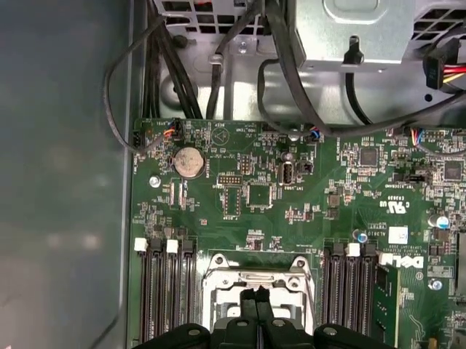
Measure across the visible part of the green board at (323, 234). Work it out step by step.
Actual span ≈ 22.3 cm
Edge pixels: (132, 223), (456, 242)
Apparent span = √((456 - 132)² + (242 - 223)²) = 325 px
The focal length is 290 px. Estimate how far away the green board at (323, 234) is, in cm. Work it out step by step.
Distance = focal length · actual span / apparent span = 290 · 22.3 / 325 = 19.9 cm
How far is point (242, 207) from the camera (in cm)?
19.8
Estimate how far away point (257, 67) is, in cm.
21.2
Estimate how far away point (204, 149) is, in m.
0.199
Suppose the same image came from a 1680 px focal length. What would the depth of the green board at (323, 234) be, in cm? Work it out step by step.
Distance = focal length · actual span / apparent span = 1680 · 22.3 / 325 = 115.3 cm
